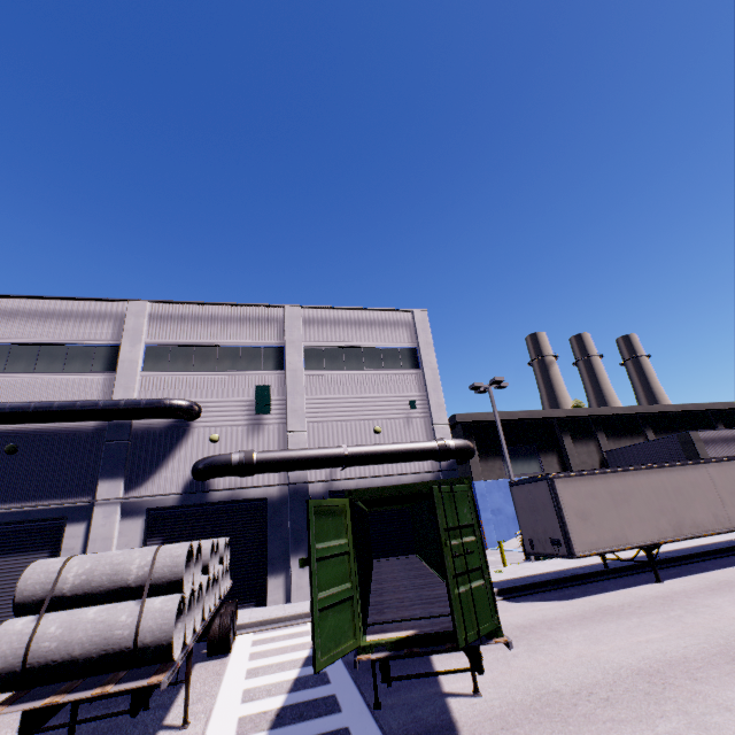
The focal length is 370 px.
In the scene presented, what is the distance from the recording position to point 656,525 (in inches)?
543

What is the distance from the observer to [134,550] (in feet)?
20.5

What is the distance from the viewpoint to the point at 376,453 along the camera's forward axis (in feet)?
58.5

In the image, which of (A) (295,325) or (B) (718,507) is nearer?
(B) (718,507)

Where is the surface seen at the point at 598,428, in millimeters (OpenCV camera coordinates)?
(22393, 5946, 35562)

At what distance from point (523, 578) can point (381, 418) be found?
961 centimetres

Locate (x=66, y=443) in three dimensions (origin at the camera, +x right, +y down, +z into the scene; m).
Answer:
(-13.37, 3.39, 16.30)

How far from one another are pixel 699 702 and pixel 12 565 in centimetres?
2128

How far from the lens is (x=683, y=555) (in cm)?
1619

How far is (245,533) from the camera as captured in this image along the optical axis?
16.8m

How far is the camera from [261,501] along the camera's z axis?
17.6 m

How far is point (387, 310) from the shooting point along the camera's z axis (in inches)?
910

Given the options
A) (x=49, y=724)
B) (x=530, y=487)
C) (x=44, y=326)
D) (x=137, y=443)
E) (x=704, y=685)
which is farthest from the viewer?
(x=44, y=326)

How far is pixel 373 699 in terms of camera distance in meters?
7.06

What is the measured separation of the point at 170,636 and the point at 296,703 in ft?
12.0

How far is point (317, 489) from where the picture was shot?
18000mm

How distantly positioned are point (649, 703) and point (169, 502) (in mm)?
16934

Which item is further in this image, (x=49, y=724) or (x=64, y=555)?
(x=64, y=555)

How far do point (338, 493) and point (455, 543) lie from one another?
14.2m

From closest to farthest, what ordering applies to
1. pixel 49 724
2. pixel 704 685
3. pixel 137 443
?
pixel 704 685
pixel 49 724
pixel 137 443

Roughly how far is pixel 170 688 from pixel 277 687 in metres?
2.84

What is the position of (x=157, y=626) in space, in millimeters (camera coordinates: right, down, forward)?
(-3059, 3779, 5363)
